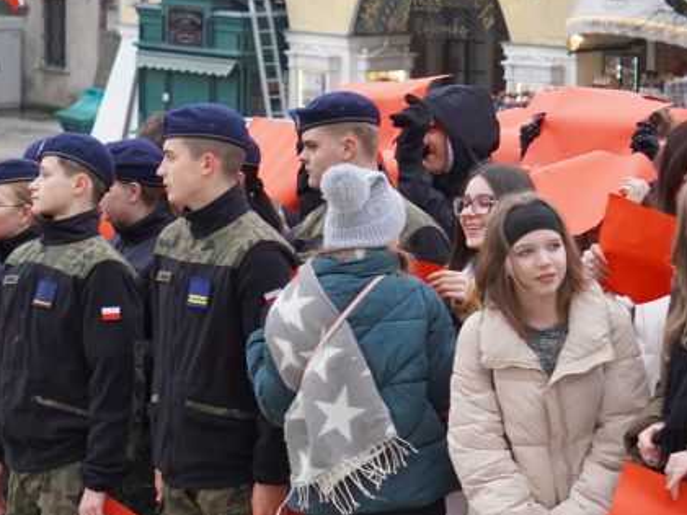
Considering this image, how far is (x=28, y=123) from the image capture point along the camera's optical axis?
47.4m

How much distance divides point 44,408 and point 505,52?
21.1m

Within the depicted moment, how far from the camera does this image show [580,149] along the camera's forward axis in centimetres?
988

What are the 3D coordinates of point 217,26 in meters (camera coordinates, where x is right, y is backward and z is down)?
(-1.64, -31.16, -3.02)

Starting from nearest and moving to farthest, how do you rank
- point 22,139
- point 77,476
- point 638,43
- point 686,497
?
point 686,497 → point 77,476 → point 638,43 → point 22,139

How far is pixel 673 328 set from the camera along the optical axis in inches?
261

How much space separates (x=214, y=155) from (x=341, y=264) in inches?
30.7

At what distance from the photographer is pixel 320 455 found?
6.96m

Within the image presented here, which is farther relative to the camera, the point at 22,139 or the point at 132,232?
the point at 22,139

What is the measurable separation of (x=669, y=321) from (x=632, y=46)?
69.3 feet

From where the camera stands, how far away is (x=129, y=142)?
9.01 meters

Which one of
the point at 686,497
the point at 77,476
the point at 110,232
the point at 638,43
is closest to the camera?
the point at 686,497

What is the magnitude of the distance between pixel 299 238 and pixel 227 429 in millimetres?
1030

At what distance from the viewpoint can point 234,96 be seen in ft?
101

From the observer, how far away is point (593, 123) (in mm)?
9906

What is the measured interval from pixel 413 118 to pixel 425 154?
0.17 metres

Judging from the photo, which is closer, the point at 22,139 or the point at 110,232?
the point at 110,232

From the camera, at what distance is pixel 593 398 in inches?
266

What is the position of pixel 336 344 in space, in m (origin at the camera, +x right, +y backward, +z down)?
(-0.02, -6.96, 0.26)

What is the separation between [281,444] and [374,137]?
110 centimetres

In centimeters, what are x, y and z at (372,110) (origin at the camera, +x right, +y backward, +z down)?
(10, -783, -48)

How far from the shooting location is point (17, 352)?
8.07 metres

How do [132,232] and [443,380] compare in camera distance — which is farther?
[132,232]
